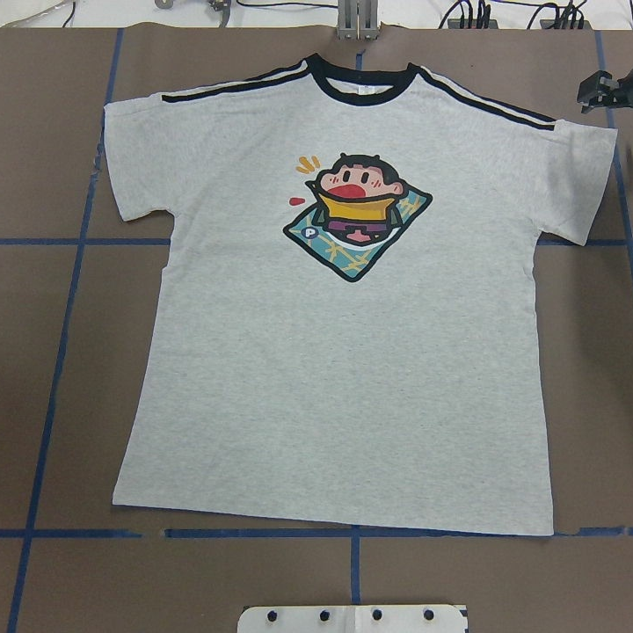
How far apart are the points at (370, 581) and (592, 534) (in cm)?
28.0
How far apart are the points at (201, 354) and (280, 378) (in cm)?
11.3
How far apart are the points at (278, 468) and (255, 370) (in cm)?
13.4
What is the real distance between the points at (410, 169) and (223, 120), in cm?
30.6
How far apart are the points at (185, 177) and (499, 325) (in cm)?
51.7
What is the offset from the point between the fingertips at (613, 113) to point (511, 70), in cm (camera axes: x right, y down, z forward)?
-13.2, -10.2, 9.4
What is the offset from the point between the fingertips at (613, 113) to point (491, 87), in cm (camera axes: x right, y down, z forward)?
-16.9, -6.8, 7.7
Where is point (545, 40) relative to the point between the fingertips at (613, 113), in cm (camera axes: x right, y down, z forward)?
-7.0, -16.0, 11.3
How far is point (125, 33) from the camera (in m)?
1.026
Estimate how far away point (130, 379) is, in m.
0.820
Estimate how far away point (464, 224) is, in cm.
90.2
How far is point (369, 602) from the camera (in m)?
0.722
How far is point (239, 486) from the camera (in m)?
0.771
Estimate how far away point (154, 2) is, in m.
1.197
